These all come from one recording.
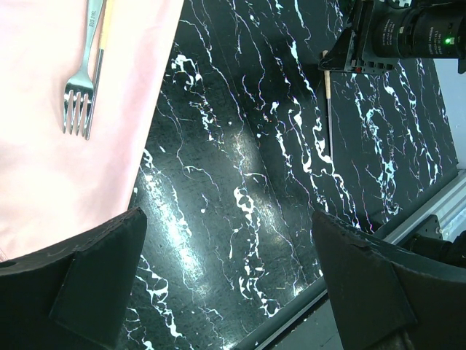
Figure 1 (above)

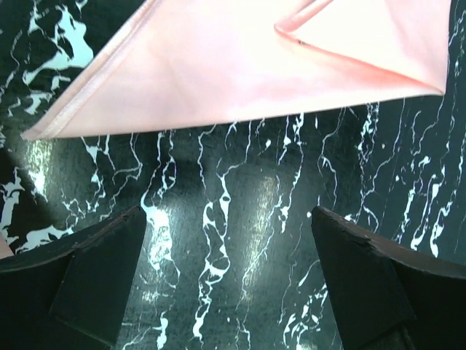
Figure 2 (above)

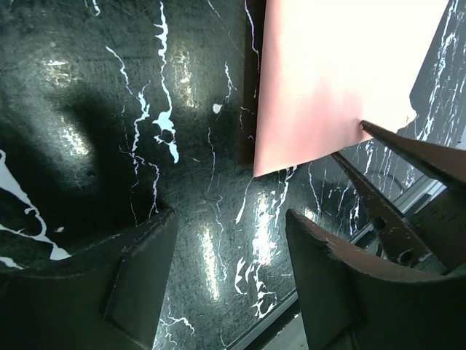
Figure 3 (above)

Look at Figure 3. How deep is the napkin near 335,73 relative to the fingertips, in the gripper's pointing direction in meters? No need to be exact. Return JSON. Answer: {"estimate_m": 0.09}
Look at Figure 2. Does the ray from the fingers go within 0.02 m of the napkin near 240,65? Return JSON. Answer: {"estimate": true}
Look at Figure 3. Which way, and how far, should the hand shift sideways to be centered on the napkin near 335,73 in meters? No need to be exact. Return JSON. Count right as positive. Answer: {"right_m": 0.07}
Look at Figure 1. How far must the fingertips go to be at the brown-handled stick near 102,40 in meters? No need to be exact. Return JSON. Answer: {"estimate_m": 0.28}
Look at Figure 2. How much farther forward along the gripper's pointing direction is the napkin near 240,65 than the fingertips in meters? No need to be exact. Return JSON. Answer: {"estimate_m": 0.15}
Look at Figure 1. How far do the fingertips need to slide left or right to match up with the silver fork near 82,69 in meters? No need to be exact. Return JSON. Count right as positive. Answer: {"right_m": -0.16}
